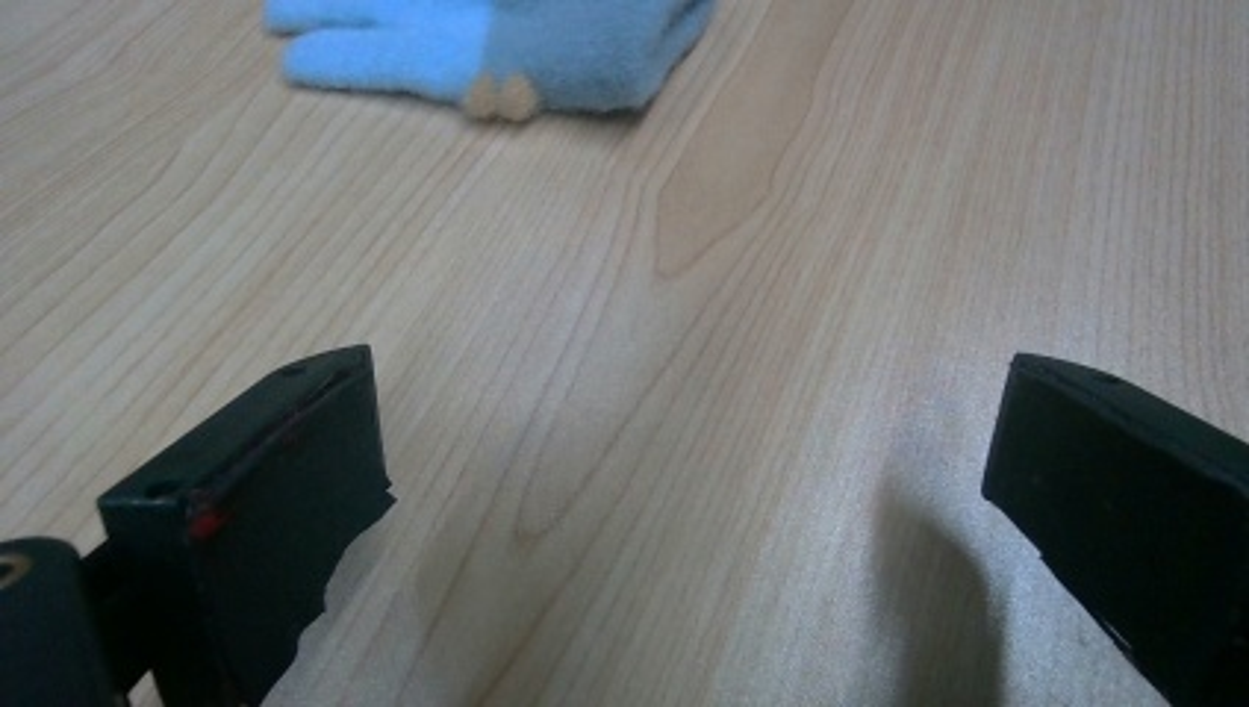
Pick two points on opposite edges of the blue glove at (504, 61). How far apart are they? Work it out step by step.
Actual size ~ 10.6 cm
Endpoints: (284, 61), (678, 61)
Size in the image = 678 - 284 = 394 px
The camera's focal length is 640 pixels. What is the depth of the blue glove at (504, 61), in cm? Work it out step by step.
Depth = focal length * actual size / size in the image = 640 * 10.6 / 394 = 17.2 cm
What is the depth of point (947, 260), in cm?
13.0
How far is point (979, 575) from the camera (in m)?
0.098
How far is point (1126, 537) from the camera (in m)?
0.068
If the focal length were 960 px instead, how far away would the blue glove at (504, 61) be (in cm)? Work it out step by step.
Depth = focal length * actual size / size in the image = 960 * 10.6 / 394 = 25.8 cm
